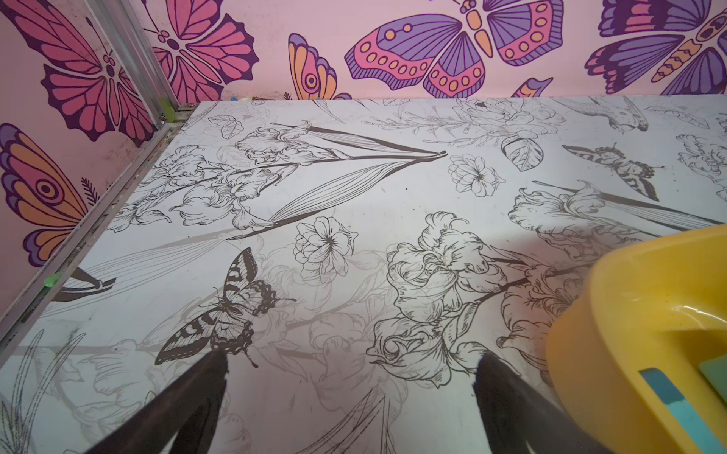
- Looking at the gripper, is the yellow tray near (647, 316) off to its left or its right?
= right
- If the gripper moves 200 mm in the direction it points, is it still short of the yellow tray, or not?
= Nope.
